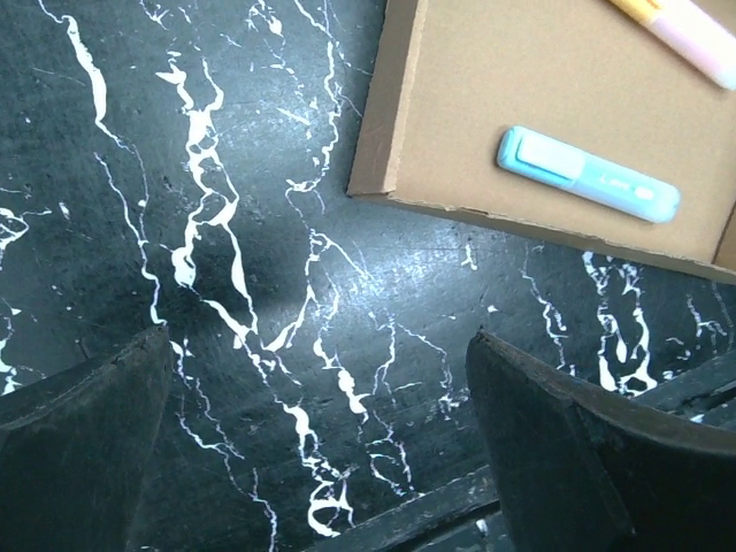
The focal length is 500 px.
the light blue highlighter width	2.2 cm
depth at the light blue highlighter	26.7 cm
